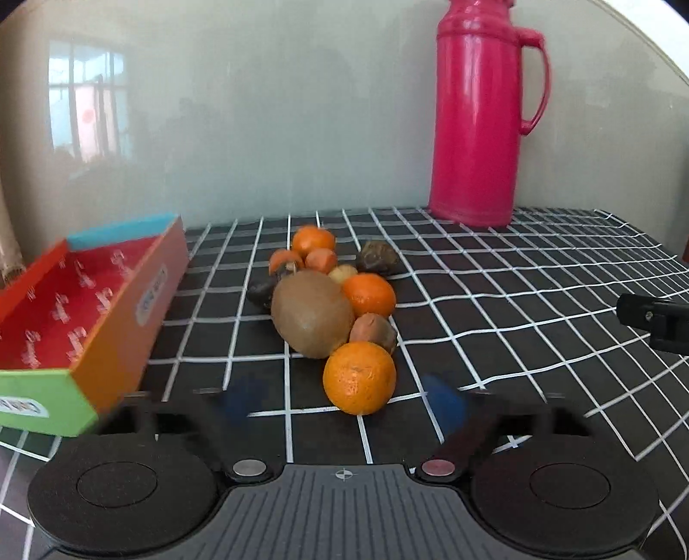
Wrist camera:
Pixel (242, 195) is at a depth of 0.470 m.
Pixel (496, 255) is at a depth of 0.344 m.
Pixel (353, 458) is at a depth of 0.148 m.
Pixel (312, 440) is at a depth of 0.157 m.
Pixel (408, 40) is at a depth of 0.373 m.
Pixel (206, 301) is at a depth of 0.268 m.
